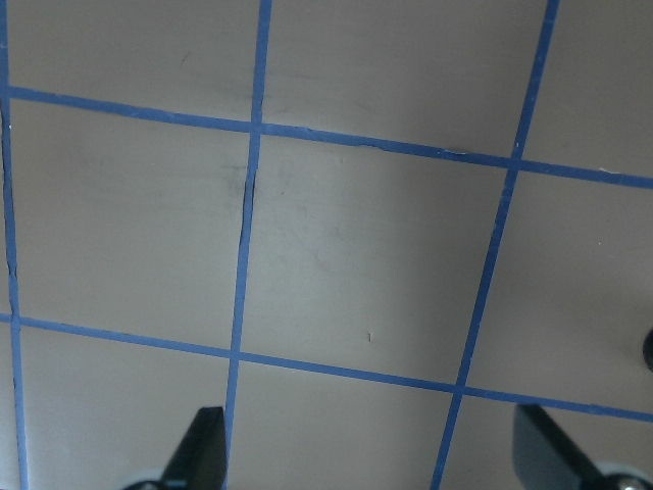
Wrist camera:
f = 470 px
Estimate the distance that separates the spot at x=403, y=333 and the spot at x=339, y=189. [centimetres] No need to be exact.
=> They're about 16 centimetres apart.
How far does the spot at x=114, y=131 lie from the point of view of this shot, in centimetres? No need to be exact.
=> Maybe 45 centimetres.
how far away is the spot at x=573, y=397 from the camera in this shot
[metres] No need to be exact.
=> It's roughly 0.49 metres from the lens.
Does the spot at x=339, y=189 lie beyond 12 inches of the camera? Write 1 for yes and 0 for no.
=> 1
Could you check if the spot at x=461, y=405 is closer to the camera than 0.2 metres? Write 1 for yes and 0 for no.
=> 0
